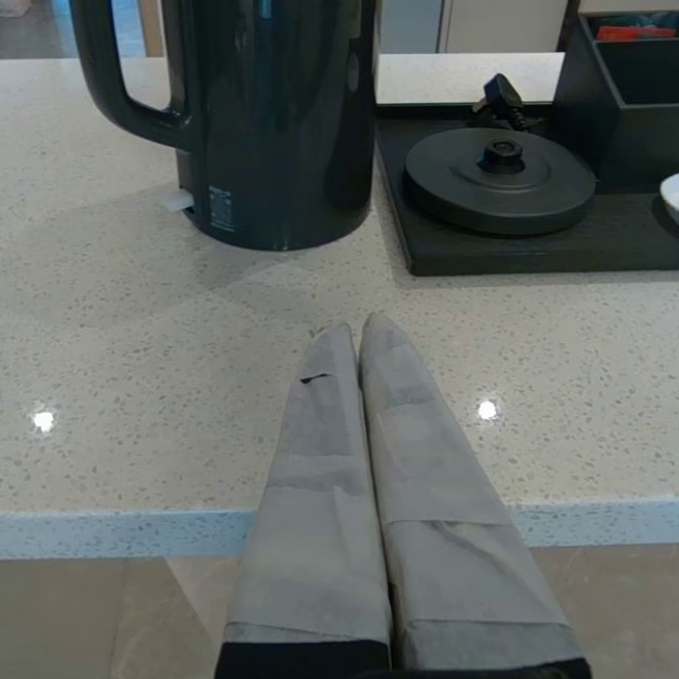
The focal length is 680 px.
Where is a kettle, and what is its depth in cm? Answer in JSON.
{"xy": [272, 113], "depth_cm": 40.5}
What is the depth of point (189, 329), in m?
0.405
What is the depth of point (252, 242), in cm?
46.2
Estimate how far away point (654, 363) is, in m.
0.384
